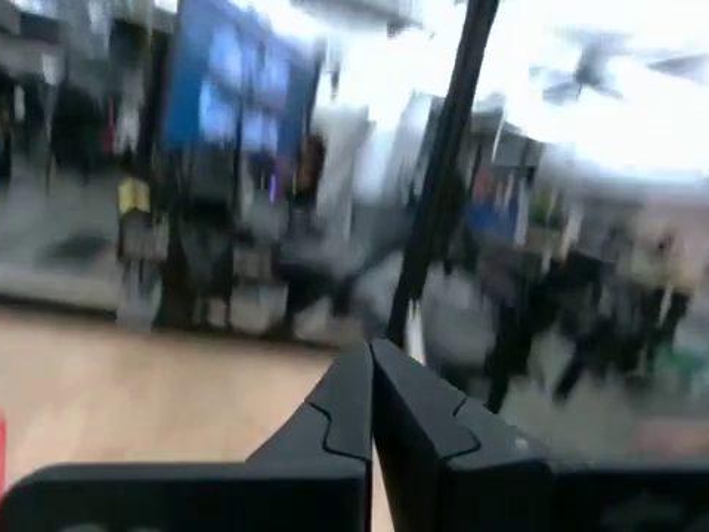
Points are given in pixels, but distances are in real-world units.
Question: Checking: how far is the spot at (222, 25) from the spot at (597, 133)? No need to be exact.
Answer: They're about 2.64 m apart.

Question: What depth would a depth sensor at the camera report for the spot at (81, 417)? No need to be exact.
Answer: Estimated at 0.45 m.

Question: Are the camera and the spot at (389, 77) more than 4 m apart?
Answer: Nope.

